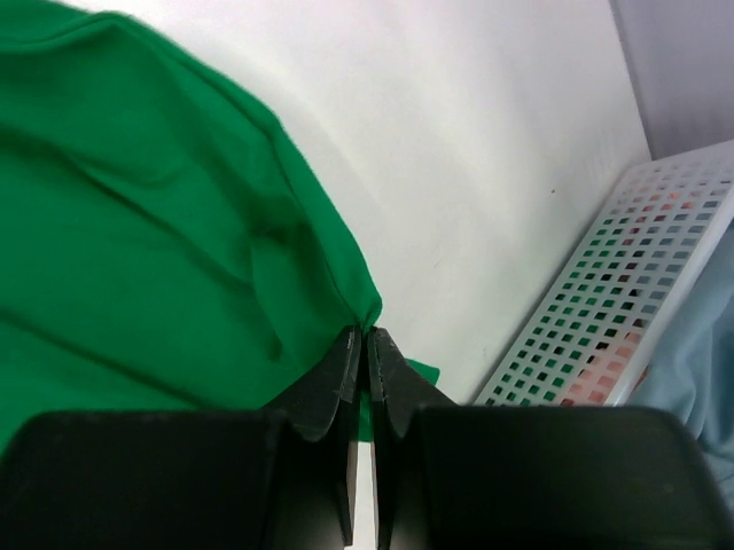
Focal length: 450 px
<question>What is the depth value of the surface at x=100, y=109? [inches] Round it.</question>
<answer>7 inches</answer>
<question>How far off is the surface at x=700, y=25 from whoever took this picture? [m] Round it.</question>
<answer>0.33 meters</answer>
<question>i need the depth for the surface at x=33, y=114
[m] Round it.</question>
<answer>0.16 meters</answer>
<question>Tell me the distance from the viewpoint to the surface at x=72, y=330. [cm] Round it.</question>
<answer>19 centimeters</answer>
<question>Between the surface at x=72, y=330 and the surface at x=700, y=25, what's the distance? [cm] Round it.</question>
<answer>45 centimeters</answer>
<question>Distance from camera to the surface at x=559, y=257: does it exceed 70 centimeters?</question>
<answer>nope</answer>
